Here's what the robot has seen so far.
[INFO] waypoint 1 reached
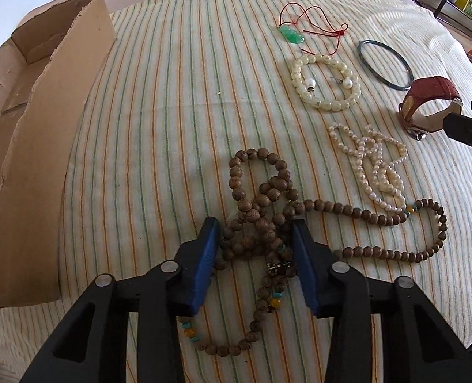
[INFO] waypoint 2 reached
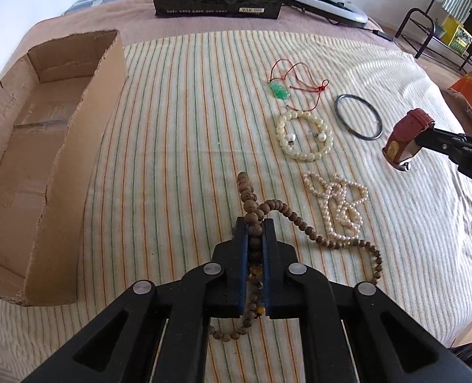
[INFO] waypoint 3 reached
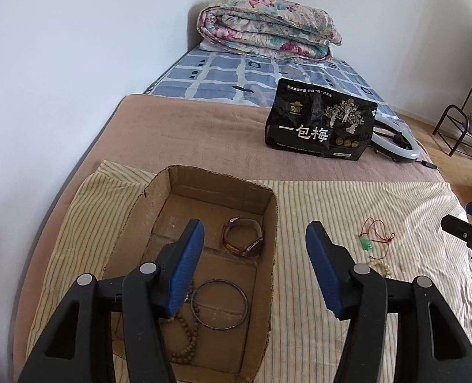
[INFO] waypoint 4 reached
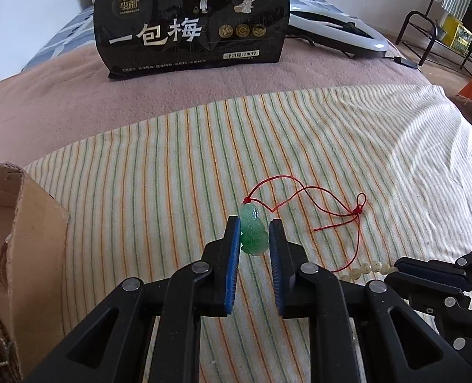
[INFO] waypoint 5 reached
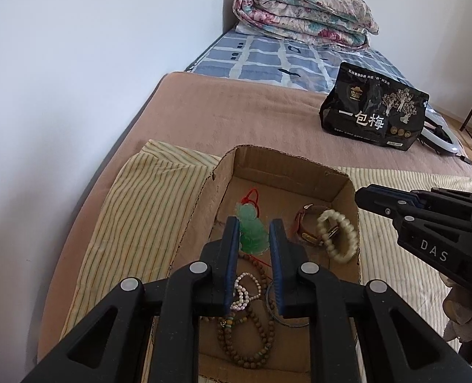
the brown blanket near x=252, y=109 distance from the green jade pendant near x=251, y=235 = 15.1 inches
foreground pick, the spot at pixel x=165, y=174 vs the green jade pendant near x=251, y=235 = the green jade pendant near x=251, y=235
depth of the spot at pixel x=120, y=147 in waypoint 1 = 5.3 inches
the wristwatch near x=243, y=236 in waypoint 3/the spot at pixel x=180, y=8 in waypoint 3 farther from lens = the spot at pixel x=180, y=8 in waypoint 3
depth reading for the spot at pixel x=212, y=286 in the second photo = 3.0 inches
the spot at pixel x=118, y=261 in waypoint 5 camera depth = 9.6 inches
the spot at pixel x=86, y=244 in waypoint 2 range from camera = 5.8 inches
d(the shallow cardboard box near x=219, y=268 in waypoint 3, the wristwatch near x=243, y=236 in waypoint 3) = 2.3 inches
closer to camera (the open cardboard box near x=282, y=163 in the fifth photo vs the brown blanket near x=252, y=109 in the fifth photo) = the open cardboard box
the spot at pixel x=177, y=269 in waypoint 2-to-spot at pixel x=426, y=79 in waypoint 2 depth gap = 6.3 inches
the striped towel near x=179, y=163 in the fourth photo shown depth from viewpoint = 6.9 inches
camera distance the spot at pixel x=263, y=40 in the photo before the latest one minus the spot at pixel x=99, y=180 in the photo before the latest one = 2.4 inches
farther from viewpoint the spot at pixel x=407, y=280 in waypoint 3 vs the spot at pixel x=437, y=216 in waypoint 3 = the spot at pixel x=437, y=216 in waypoint 3
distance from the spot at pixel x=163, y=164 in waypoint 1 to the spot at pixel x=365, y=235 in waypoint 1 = 5.1 inches
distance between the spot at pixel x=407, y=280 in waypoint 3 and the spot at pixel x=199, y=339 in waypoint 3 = 13.3 inches
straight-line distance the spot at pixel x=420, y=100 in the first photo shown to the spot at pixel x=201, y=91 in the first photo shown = 6.2 inches
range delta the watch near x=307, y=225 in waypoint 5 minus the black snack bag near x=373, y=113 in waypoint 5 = -3.5 inches
